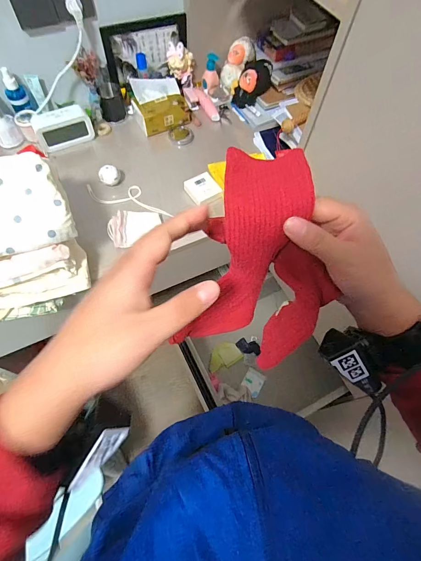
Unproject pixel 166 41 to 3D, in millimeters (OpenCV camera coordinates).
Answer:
(-121, -654, 857)

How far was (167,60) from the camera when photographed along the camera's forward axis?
2.913 feet

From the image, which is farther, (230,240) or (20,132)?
(20,132)

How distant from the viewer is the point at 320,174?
0.587 meters

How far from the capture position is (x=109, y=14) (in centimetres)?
76.8

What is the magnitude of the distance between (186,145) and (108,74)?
0.918 ft

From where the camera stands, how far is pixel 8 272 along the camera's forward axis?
0.547 meters

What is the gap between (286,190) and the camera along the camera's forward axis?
230mm

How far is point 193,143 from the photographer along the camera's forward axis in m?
0.885

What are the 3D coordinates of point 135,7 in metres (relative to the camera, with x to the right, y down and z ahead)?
(-0.185, -0.678, 0.779)

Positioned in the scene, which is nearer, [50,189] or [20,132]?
[50,189]

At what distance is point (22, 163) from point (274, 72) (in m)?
0.748

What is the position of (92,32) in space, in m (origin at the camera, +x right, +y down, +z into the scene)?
(-0.291, -0.612, 0.774)

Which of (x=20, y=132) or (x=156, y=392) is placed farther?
(x=156, y=392)

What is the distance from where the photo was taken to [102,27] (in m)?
0.778

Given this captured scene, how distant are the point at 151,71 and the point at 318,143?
0.600 metres

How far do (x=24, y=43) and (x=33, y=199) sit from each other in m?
0.519

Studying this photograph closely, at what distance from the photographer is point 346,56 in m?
0.463

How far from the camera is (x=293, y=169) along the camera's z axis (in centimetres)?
24.1

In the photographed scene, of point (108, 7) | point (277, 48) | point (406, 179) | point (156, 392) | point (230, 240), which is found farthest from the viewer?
point (156, 392)

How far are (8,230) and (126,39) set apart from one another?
64.2 centimetres

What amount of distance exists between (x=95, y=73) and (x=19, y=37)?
17.3 centimetres

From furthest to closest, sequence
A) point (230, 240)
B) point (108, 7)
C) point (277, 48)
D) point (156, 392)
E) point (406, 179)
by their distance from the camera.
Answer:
point (156, 392) > point (277, 48) > point (108, 7) > point (406, 179) > point (230, 240)
